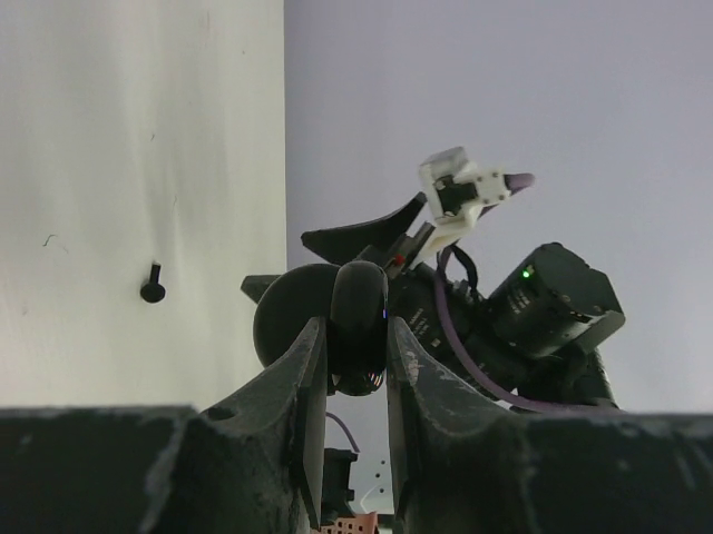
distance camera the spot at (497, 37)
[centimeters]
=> About 67.8cm.
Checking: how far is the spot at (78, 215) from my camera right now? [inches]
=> About 9.8in.
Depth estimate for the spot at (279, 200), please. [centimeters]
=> About 67.7cm.
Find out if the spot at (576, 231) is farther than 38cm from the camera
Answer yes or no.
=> Yes.
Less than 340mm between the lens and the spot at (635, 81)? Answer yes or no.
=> No.
